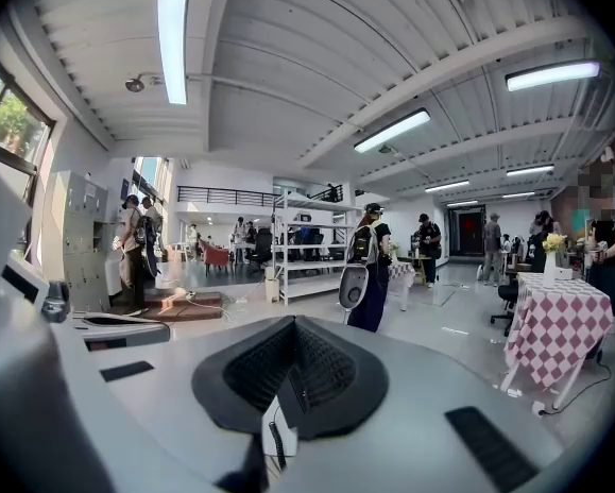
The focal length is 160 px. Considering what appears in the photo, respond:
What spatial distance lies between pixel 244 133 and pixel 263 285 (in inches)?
110.97

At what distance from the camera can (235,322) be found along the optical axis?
1.95 metres

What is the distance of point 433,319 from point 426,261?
192.2 centimetres

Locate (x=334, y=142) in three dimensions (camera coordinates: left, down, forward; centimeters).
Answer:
(-46.1, -172.3, 238.2)

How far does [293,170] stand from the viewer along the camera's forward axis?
328.2 centimetres

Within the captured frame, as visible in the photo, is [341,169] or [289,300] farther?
[341,169]

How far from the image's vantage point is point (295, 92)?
1.48 metres

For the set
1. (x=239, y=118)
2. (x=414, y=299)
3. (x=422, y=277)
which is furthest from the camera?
(x=422, y=277)

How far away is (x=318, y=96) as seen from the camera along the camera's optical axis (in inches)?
60.91

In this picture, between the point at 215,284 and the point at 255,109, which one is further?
the point at 215,284

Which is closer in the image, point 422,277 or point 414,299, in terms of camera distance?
point 414,299

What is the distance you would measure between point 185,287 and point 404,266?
3.66 metres

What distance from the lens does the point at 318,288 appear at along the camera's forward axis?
3.10 m

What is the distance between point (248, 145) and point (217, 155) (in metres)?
0.61

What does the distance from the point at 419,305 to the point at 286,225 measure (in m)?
2.66

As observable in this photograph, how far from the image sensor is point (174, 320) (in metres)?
1.69

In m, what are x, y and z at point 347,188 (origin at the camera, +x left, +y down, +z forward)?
(-1.085, -1.535, 4.077)

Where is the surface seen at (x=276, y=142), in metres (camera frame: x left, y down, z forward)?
(0.555, -1.925, 2.621)

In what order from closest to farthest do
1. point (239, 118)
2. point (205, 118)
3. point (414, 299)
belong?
point (205, 118) < point (239, 118) < point (414, 299)

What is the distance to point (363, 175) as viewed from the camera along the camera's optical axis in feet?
13.64

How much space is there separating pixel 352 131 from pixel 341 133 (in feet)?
0.61

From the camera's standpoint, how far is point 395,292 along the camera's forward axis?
3.18m

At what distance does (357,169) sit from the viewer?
12.556 feet
